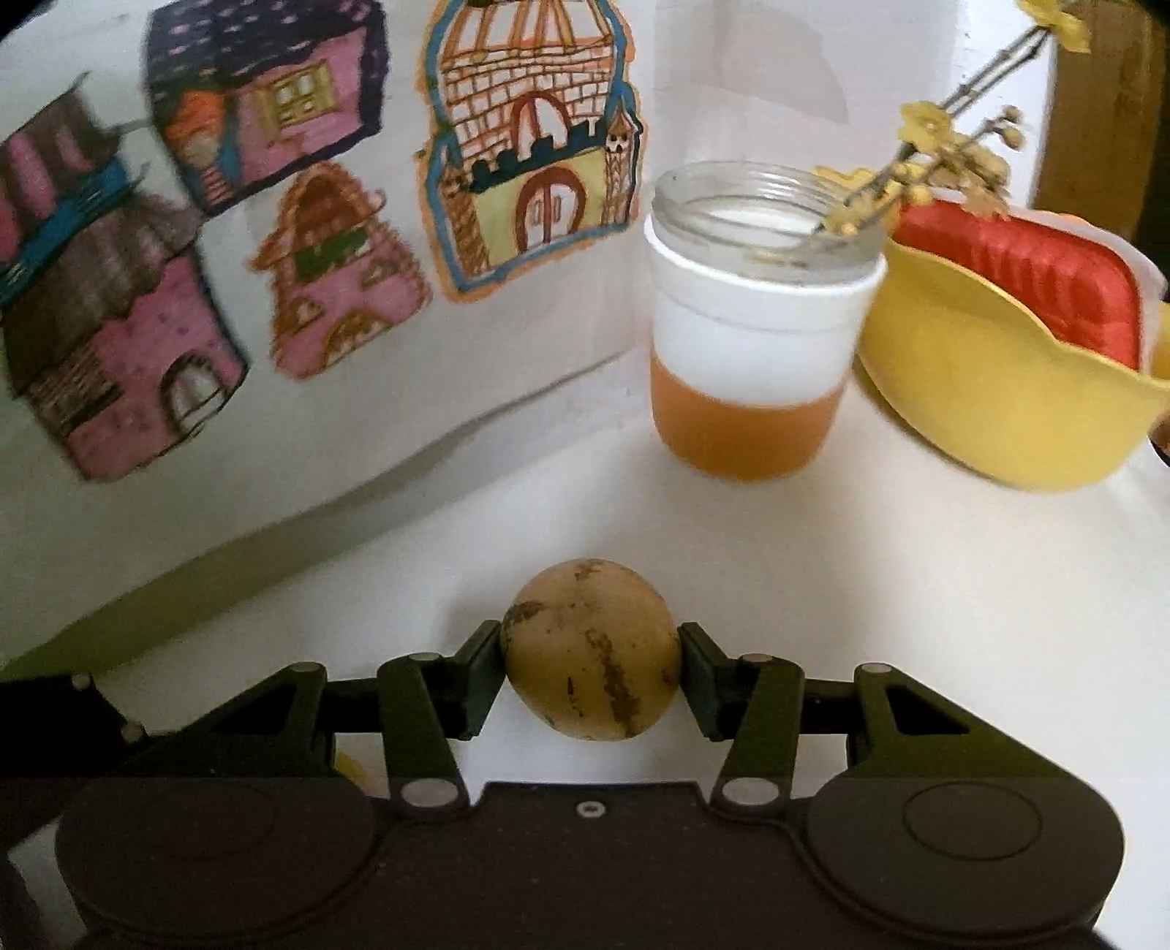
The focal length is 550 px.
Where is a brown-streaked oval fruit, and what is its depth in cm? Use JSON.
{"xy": [591, 647], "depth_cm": 11.7}
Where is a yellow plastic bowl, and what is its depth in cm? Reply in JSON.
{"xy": [1010, 395], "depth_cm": 15.1}
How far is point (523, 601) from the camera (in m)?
0.130
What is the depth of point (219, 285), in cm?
10.8
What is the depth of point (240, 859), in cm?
3.7
